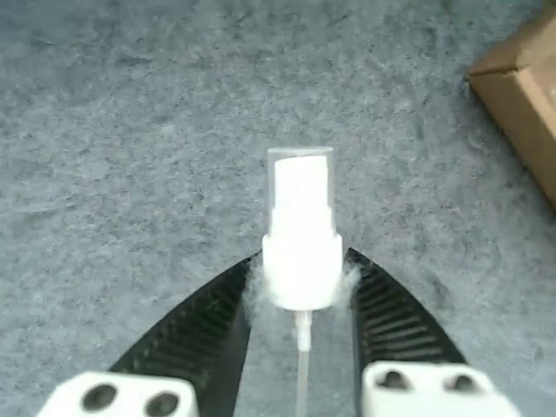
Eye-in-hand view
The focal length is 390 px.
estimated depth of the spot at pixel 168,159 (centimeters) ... 19
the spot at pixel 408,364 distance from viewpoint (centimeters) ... 8
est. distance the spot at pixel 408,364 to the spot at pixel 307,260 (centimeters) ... 4
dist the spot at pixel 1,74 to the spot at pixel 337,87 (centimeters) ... 15
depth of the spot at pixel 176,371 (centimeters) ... 8
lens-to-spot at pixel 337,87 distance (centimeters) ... 18
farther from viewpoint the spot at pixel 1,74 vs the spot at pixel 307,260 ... spot at pixel 1,74
